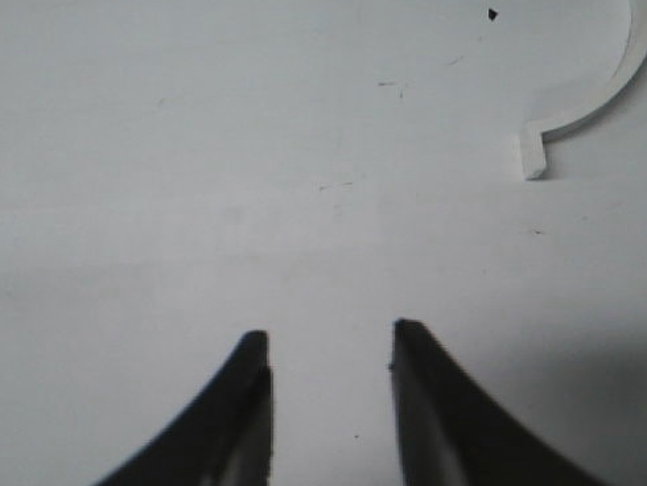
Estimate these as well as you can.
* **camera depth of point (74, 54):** 32.5 cm.
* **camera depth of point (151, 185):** 31.0 cm.
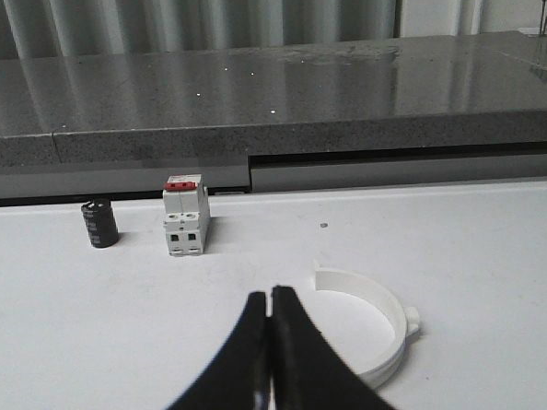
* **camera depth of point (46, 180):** 58.2 cm.
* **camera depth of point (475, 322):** 36.7 cm.
